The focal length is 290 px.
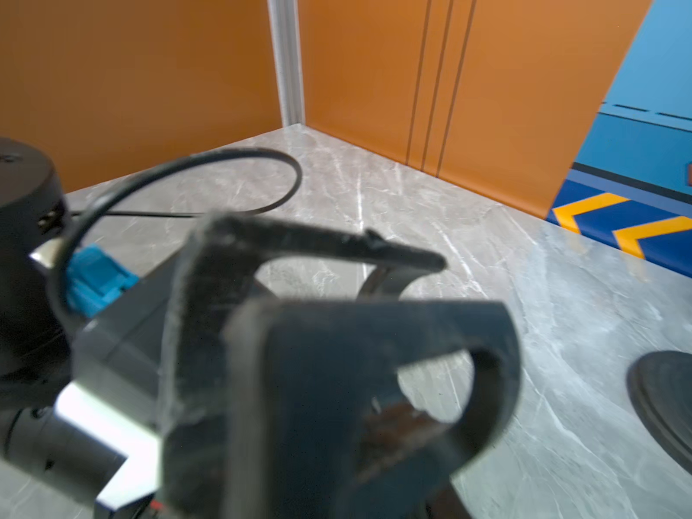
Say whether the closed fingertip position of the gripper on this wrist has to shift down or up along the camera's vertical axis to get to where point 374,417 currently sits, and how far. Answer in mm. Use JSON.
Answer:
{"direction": "up", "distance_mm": 17}

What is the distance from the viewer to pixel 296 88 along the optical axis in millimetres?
712

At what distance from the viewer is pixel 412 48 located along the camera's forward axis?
490 mm

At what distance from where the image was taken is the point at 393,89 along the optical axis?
1.800 feet

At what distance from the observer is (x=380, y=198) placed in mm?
473

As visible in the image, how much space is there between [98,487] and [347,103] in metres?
0.670

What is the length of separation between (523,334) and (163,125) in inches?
26.39

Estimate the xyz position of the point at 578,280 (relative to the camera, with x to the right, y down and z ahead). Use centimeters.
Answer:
(28.6, 2.4, 34.1)

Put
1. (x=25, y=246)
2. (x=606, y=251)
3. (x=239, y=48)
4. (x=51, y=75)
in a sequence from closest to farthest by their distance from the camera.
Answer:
(x=25, y=246)
(x=606, y=251)
(x=51, y=75)
(x=239, y=48)

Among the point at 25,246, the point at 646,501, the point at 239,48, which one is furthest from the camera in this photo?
the point at 239,48

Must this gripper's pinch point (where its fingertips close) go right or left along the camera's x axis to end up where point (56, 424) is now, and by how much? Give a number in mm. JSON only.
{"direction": "left", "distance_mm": 115}

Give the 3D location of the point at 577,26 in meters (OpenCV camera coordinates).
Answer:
(0.289, -0.271, 0.341)

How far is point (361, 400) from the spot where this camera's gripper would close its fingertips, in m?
0.062

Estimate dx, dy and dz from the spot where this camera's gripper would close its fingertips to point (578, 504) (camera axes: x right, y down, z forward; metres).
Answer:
(0.151, 0.105, 0.094)

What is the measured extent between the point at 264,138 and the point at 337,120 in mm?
173

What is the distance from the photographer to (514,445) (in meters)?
0.216

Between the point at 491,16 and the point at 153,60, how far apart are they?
551 mm

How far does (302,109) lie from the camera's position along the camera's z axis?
2.439 feet

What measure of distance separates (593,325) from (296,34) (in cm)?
73.6

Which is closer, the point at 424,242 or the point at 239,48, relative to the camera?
the point at 424,242

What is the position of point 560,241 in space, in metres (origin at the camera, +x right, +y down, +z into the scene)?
(0.305, -0.023, 0.396)

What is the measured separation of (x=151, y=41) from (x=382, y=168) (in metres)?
0.439

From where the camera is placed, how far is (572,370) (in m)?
0.259

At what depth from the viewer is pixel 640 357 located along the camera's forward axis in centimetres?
25.7

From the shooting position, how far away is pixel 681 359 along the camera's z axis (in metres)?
0.245

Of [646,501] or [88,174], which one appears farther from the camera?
[88,174]

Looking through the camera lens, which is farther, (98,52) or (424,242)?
(98,52)
